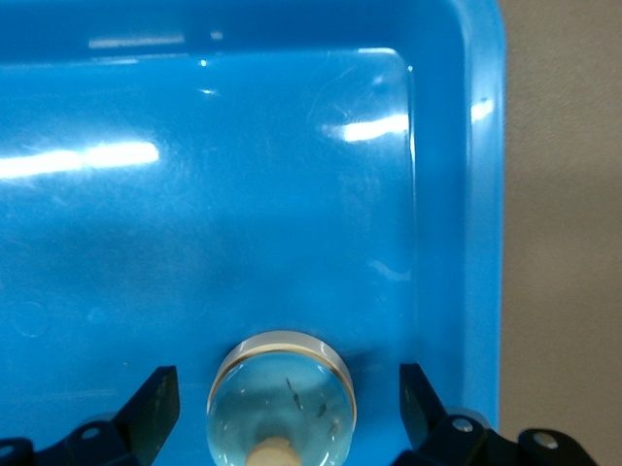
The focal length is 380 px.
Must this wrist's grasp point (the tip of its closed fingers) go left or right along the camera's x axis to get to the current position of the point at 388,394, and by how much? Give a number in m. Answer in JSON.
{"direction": "right", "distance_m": 0.045}

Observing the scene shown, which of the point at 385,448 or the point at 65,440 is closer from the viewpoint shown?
the point at 65,440

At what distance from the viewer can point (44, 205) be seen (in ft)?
0.516

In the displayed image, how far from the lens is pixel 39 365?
168 millimetres

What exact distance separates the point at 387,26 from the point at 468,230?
8.1 centimetres

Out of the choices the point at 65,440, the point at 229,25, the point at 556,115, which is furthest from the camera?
the point at 556,115

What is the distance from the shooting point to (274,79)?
0.494 ft

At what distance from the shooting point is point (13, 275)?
0.162 meters

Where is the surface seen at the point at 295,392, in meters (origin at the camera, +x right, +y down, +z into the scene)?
(-0.006, 0.059, 0.140)

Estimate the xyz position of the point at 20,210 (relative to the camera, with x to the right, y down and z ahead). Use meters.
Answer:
(-0.124, -0.010, 0.158)

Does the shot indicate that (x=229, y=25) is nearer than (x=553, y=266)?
Yes

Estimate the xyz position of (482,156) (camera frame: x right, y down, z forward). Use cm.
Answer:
(5.8, -2.7, 12.9)

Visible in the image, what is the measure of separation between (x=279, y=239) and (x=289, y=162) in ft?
0.106

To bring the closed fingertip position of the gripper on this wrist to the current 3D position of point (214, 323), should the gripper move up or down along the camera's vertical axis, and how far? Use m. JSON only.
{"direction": "up", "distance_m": 0.020}

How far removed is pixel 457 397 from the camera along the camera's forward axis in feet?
0.476

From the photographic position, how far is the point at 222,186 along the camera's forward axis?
157mm

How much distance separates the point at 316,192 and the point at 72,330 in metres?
0.124

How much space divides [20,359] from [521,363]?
0.228 m

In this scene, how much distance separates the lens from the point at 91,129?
153 millimetres

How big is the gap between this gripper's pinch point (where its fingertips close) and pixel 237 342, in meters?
0.026

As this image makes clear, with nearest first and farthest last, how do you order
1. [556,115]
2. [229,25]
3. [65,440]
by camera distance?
[65,440]
[229,25]
[556,115]

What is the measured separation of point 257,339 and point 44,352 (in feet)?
0.318

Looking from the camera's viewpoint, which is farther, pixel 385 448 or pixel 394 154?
pixel 385 448

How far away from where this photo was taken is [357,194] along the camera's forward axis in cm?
15.7

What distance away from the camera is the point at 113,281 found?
0.533 ft

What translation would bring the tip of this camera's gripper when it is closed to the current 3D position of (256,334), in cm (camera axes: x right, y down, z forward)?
(-1.5, -1.5, 0.3)

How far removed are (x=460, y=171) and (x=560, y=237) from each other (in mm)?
70
